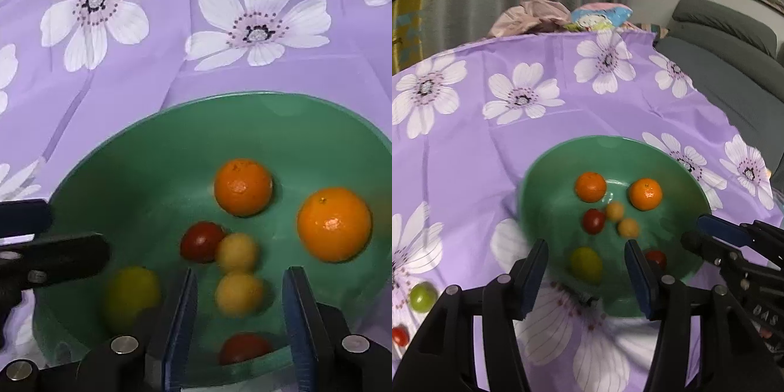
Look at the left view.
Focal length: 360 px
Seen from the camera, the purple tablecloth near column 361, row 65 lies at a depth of 39.2cm.
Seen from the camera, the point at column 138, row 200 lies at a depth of 27.2cm.
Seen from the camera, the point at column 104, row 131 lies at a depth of 42.0cm.
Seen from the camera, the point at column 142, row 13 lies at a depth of 55.4cm.
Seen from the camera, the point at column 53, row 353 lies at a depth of 13.4cm.
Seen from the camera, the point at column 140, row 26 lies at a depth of 56.1cm.
